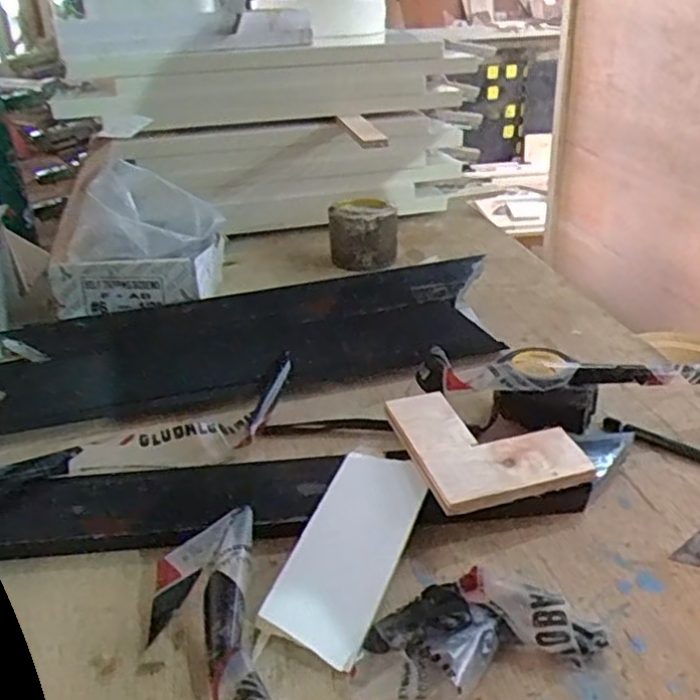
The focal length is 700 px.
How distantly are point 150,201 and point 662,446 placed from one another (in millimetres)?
474

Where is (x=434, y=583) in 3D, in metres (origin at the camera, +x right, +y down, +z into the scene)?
(0.042, 0.116, 0.345)

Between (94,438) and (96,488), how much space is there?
0.308 ft

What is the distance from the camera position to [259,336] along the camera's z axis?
515 millimetres

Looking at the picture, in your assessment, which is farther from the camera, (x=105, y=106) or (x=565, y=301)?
(x=105, y=106)

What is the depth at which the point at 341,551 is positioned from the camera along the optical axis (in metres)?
0.35

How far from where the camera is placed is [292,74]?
76.6cm

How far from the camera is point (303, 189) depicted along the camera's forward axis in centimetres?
81.3

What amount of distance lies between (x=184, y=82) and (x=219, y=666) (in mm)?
629

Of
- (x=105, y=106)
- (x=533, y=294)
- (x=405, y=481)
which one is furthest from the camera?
(x=105, y=106)

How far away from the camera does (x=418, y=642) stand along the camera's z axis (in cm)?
29.6

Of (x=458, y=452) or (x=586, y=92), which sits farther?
(x=586, y=92)

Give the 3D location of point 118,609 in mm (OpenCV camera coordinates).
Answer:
(-113, 127, 339)

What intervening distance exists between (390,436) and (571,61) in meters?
1.35

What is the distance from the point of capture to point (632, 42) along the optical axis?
1379 mm

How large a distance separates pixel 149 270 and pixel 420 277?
0.733 feet

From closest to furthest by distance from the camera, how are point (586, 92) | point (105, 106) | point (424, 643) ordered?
1. point (424, 643)
2. point (105, 106)
3. point (586, 92)

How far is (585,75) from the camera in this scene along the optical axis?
1.50 m

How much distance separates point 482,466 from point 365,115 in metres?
0.55

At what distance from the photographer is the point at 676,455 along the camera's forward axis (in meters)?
0.42

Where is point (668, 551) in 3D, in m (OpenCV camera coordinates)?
(0.164, 0.104, 0.358)

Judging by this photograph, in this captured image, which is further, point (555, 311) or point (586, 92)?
point (586, 92)

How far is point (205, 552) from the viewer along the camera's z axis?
35.3 centimetres
